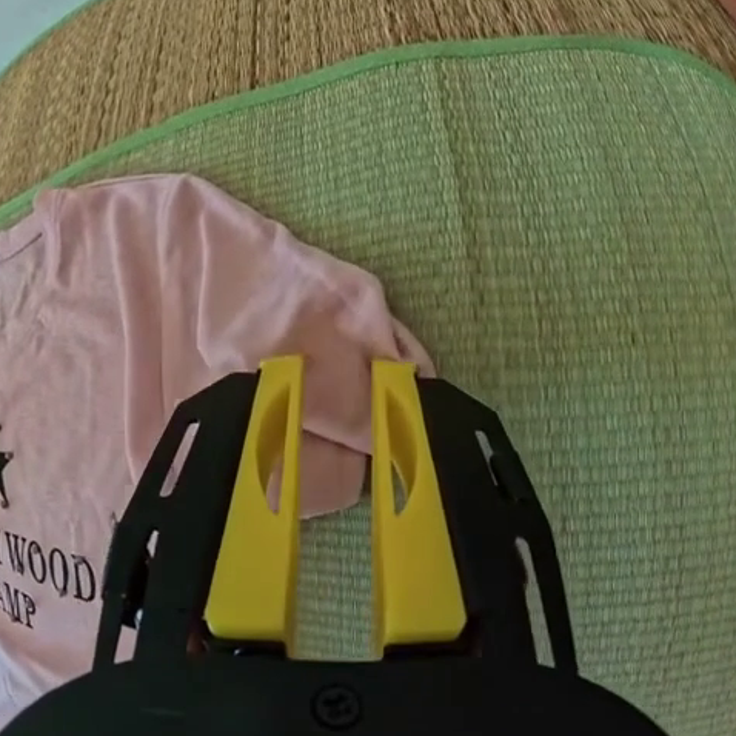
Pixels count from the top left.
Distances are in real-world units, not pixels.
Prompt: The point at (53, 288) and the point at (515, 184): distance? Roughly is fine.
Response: 299 millimeters

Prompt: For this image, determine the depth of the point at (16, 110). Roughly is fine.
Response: 307 millimeters or so.

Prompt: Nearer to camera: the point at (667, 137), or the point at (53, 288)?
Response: The point at (667, 137), I think.

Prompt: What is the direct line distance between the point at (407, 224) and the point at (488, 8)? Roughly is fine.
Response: Just about 156 millimeters.

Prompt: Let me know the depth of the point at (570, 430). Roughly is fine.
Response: I'd estimate 167 millimeters.

